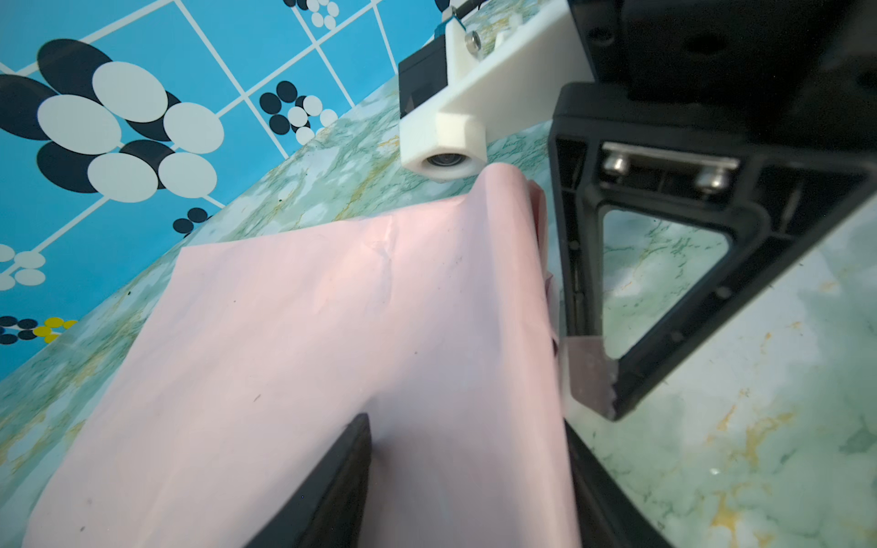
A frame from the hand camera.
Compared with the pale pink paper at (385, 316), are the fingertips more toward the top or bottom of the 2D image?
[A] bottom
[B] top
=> A
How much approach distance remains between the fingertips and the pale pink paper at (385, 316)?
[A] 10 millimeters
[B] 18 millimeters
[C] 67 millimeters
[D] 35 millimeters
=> D
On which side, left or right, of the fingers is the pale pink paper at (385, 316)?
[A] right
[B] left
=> B
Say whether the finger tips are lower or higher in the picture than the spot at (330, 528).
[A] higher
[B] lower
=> A
